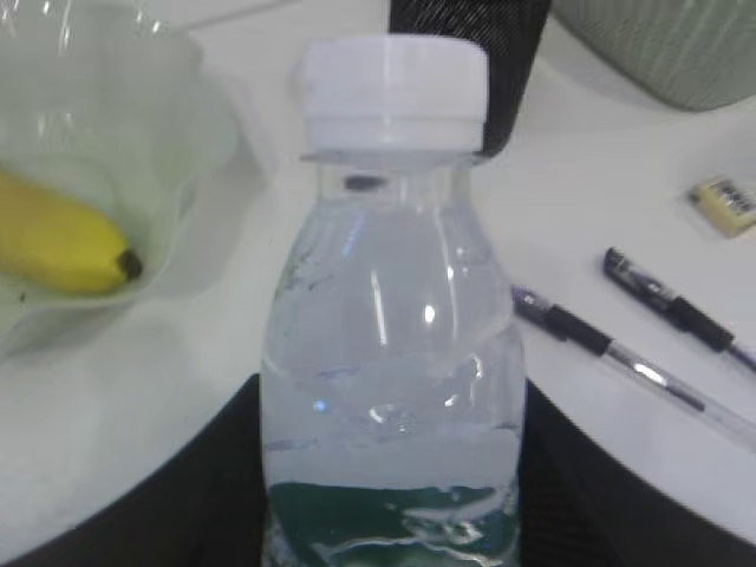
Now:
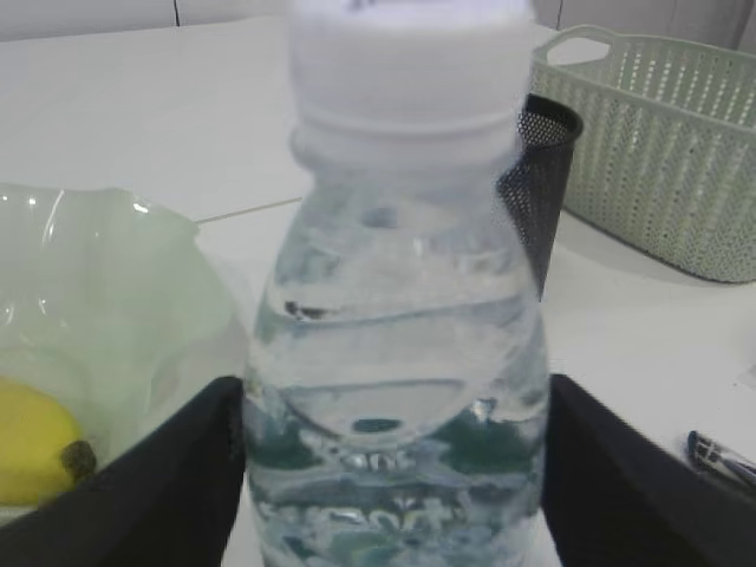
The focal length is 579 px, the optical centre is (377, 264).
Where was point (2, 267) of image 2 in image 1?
[31, 77]
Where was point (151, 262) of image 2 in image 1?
[163, 80]
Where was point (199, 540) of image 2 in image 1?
on the gripper
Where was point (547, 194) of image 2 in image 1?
[523, 31]
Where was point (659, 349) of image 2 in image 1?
[598, 178]
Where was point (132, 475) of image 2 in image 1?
on the gripper
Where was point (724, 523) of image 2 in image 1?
on the gripper
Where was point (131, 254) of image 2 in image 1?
[144, 70]
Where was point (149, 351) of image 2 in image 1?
[171, 164]
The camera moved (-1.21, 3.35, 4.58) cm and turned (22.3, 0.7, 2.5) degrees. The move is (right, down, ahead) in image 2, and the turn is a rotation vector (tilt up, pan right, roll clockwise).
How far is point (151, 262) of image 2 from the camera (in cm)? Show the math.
Match in image 1: (163, 80)
Lens distortion: small
Corrected for the turn = (163, 80) rotated by (-22.3, -0.7, -2.5) degrees = (161, 320)
Disparity in y = 320 - 262 = 58 px
Pixels from centre = 320 - 264 = 56 px
Depth = (focal length · move down - pixels from centre · move ahead) / disparity = (579 · 3.35 - 56 · 4.58) / 58 = (1939.65 - 256.48) / 58 = 1683.17 / 58 = 29.0 cm
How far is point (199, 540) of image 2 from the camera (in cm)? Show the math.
Match in image 1: it moves with the camera, so can't triangulate
Depth by eye ≈ 9.3 cm
